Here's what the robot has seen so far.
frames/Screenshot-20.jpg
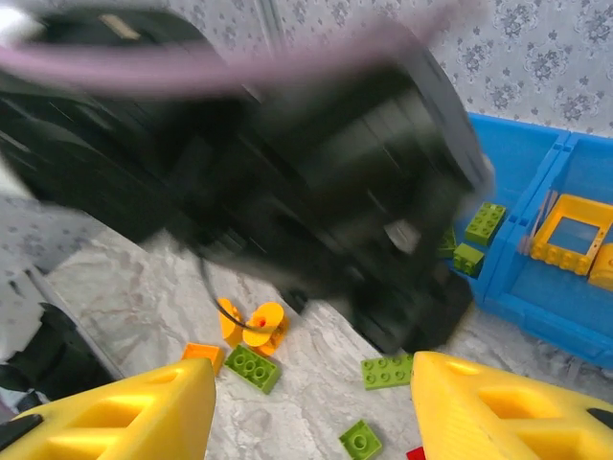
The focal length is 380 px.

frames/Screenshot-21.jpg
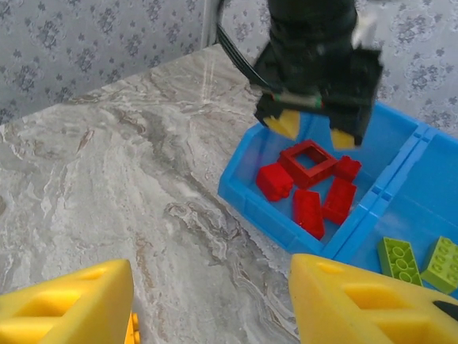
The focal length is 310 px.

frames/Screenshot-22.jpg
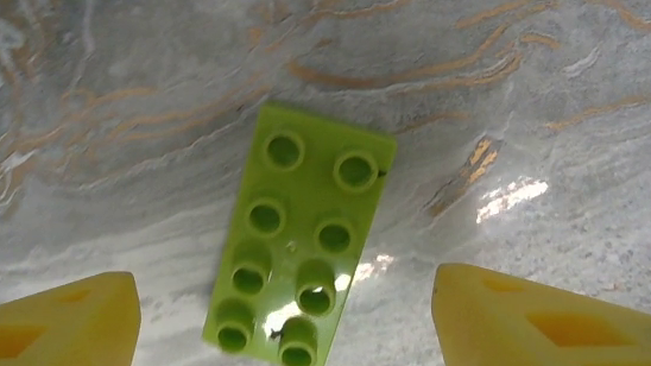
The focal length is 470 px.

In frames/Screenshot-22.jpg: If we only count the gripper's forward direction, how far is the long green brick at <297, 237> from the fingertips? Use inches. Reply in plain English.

Along the gripper's pointing direction, the long green brick at <297, 237> lies ahead of the fingertips by 0.6 in.

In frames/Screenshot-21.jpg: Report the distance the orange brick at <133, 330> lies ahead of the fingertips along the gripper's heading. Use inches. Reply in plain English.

The approach-axis offset between the TCP and the orange brick at <133, 330> is 4.5 in.

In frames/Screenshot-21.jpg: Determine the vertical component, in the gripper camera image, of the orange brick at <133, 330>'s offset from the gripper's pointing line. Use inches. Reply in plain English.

In the gripper's frame, the orange brick at <133, 330> sits relative to its pointing line, up or down, at 7.5 in down.

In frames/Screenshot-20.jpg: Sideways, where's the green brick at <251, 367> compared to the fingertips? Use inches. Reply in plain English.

The off-center distance of the green brick at <251, 367> from the gripper centerline is 2.7 in to the left.

